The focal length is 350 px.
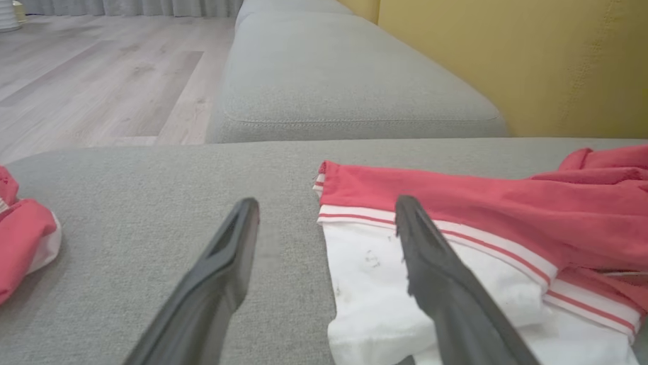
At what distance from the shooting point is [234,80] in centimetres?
69.7

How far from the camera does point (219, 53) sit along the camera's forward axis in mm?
2271

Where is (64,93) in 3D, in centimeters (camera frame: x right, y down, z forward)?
(-116.6, -39.8, 151.9)

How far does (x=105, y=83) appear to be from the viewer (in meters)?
1.66

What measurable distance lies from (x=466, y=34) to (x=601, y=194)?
759 mm

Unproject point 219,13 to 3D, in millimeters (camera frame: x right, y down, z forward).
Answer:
(-1062, -1714, 3468)

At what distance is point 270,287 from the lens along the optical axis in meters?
0.23

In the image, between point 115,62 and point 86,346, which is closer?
point 86,346

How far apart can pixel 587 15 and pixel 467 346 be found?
2.278ft

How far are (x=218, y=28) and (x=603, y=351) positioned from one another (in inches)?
129.90

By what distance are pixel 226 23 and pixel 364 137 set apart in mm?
3115

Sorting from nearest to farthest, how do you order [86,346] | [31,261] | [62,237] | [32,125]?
[86,346]
[31,261]
[62,237]
[32,125]

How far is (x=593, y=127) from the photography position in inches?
23.98

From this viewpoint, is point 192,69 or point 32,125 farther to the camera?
point 192,69

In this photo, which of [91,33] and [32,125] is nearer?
[32,125]

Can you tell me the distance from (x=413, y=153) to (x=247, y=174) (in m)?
0.19

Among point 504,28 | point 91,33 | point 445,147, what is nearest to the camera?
point 445,147

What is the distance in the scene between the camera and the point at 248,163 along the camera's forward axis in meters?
0.38

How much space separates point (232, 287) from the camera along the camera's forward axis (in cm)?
8.0

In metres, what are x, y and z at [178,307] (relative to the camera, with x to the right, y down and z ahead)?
(-0.029, 0.025, 0.068)

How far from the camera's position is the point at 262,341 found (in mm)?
199

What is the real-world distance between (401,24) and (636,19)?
2.797ft

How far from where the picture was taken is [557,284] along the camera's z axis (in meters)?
0.22
